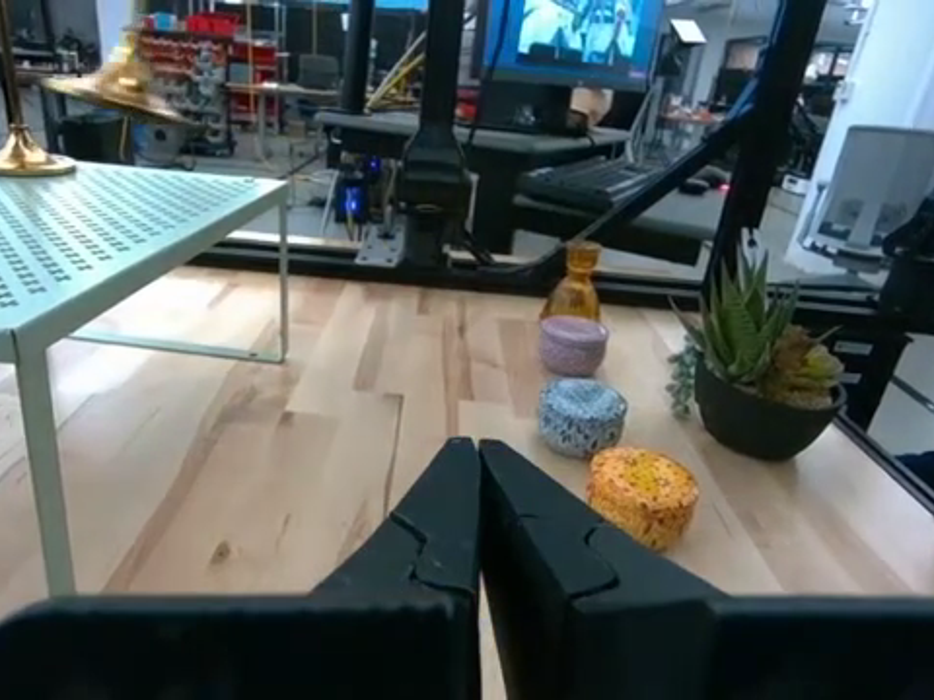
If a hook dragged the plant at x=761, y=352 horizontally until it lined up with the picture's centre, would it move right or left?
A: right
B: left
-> B
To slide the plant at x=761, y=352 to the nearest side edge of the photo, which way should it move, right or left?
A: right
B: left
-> A
